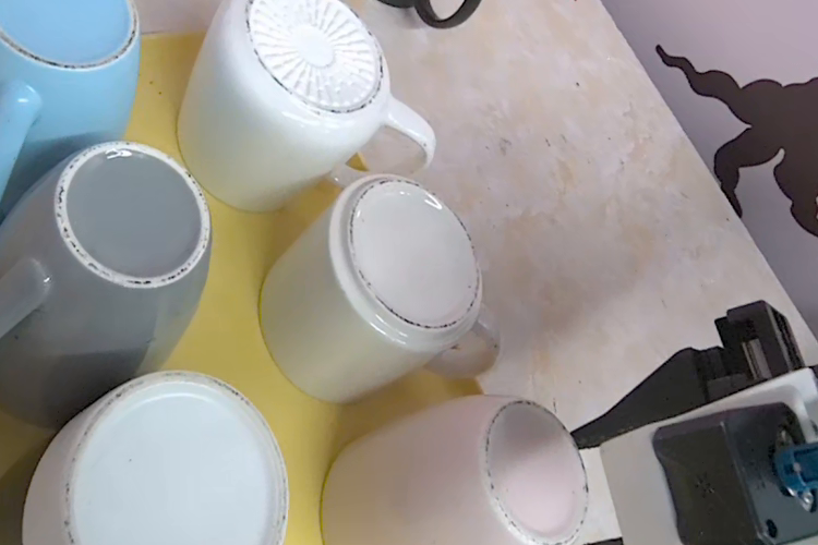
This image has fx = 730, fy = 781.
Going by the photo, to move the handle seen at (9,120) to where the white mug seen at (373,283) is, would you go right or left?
right
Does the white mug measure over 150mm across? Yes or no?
no
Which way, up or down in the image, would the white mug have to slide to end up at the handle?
up
